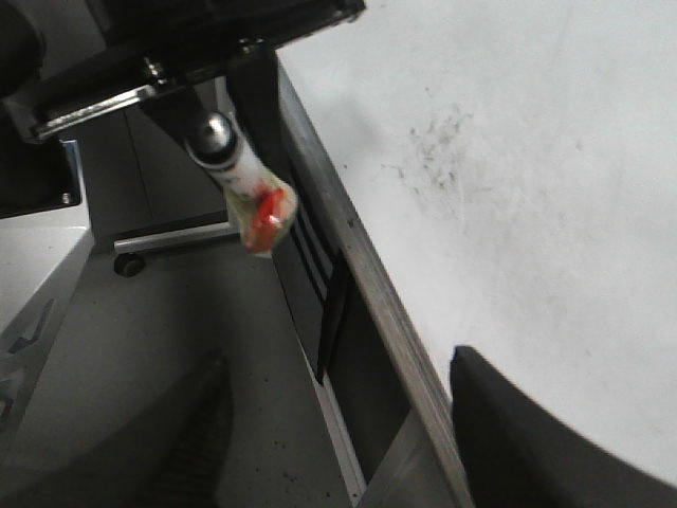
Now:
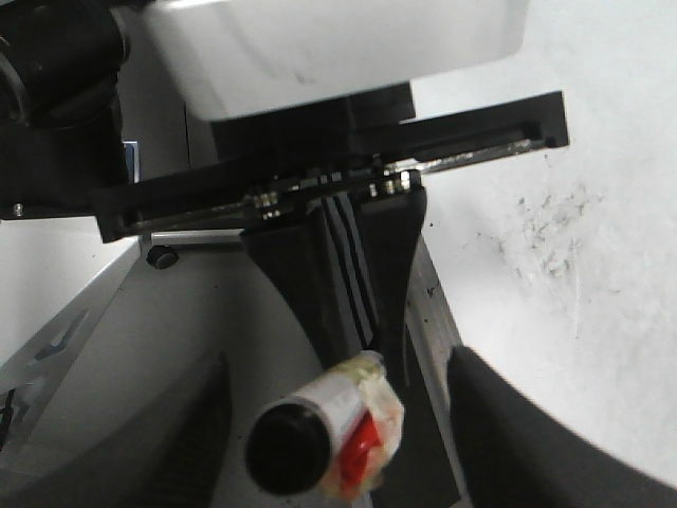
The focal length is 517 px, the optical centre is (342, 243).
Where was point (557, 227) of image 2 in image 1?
[441, 146]
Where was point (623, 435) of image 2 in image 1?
[503, 299]
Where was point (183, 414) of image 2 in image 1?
on the gripper
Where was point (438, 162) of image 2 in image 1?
moved
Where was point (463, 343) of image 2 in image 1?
[380, 258]
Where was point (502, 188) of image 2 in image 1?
[397, 123]
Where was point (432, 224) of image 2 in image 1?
[345, 166]
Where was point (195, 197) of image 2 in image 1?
moved
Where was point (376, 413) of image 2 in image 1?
moved
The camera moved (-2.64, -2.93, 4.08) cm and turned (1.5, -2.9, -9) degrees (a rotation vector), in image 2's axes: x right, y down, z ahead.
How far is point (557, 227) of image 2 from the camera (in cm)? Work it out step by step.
Same point in image 1: (441, 146)
Lens distortion: small
With the camera's turn undone = (441, 146) rotated by (-1.5, 2.9, 9) degrees = (481, 178)
Shift in x = 481 − 557 = -76 px
Pixels from centre = 481 − 342 = 139 px
Depth = (focal length × move right − pixels from centre × move ahead) ÷ shift = (517 × (-2.64) − 139 × 4.08) ÷ (-76) = (-1364.88 − 567.12) ÷ (-76) = -1932 ÷ (-76) = 25.4 cm
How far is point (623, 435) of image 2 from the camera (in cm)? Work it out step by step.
Same point in image 1: (503, 299)
Lens distortion: small
With the camera's turn undone = (503, 299) rotated by (-1.5, 2.9, 9) degrees = (521, 341)
Shift in x = 521 − 623 = -102 px
Pixels from centre = 521 − 342 = 179 px
Depth = (focal length × move right − pixels from centre × move ahead) ÷ shift = (517 × (-2.64) − 179 × 4.08) ÷ (-102) = (-1364.88 − 730.32) ÷ (-102) = -2095.2 ÷ (-102) = 20.5 cm
